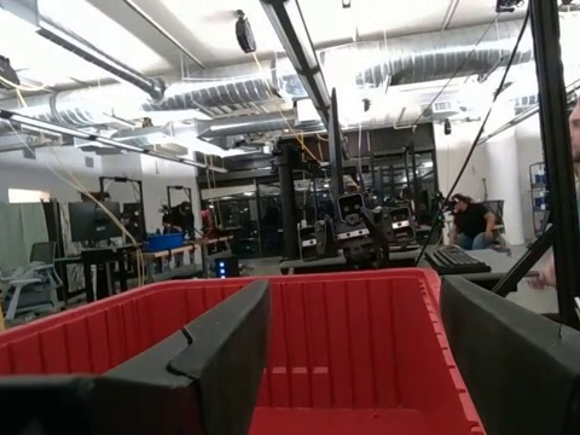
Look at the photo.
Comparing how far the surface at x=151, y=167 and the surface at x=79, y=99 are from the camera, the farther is the surface at x=151, y=167.
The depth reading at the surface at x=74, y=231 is 4.5 m.
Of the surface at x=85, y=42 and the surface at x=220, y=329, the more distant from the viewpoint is the surface at x=85, y=42.
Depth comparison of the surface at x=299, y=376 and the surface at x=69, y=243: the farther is the surface at x=69, y=243.
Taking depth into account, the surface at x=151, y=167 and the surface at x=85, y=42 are 2.9 m apart.
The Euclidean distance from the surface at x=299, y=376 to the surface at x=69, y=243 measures 4.7 m.
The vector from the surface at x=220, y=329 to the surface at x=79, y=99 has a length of 6.0 m.
